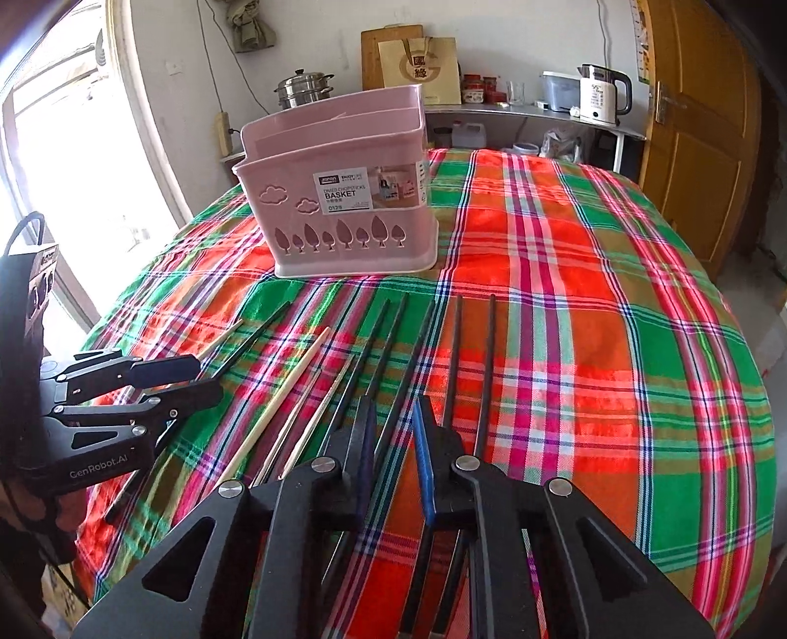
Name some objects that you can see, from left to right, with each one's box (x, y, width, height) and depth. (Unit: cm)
1. light wooden chopstick: [215, 327, 116, 159]; 17.2 cm
2. pink plastic basket: [233, 86, 205, 191]; 18.9 cm
3. light wooden chopstick: [251, 370, 70, 117]; 14.3 cm
4. stainless steel pot: [275, 69, 59, 40]; 96.7 cm
5. light wooden chopstick: [279, 355, 77, 124]; 15.5 cm
6. black chopstick: [317, 299, 73, 158]; 15.5 cm
7. black chopstick: [321, 300, 114, 320]; 10.2 cm
8. black chopstick: [365, 293, 44, 107]; 16.5 cm
9. white plastic jug: [452, 121, 35, 28]; 113.5 cm
10. drinking glass: [507, 81, 18, 25]; 93.4 cm

